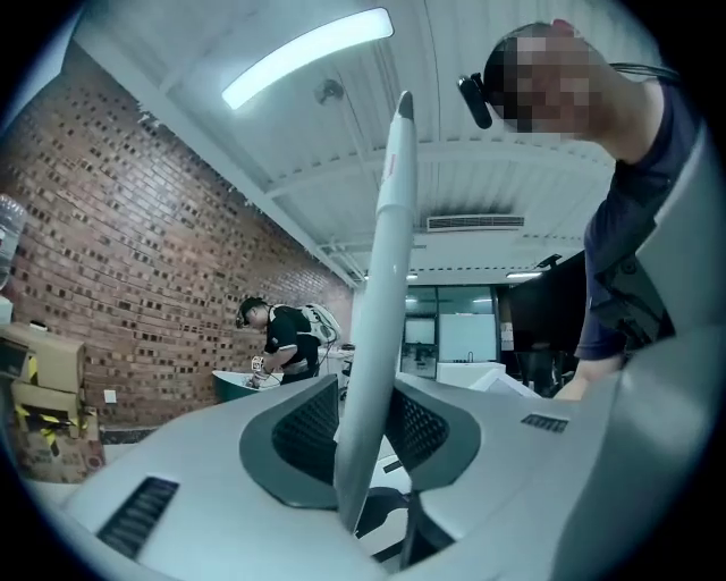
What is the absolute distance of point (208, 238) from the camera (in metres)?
1.189

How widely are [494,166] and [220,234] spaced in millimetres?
2879

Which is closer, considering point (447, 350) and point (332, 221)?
point (332, 221)

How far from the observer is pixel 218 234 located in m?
1.281

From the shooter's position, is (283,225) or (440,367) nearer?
(283,225)

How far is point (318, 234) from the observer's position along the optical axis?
9.330 ft

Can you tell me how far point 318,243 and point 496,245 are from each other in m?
3.321

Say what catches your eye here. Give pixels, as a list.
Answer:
- handle [380, 308]

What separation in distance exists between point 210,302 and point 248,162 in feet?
5.091

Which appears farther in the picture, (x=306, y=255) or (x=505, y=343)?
(x=505, y=343)

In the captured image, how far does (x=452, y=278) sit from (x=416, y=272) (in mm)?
968

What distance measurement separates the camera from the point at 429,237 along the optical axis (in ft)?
7.554

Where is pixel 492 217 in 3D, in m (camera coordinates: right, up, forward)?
(1.777, 0.897, 1.787)

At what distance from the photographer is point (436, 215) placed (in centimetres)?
223.9

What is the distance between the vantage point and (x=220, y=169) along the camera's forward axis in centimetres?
118.5

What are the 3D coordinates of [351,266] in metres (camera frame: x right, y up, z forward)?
(-0.114, 0.417, 3.537)

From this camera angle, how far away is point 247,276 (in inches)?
63.94

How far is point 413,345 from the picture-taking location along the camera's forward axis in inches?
164.85
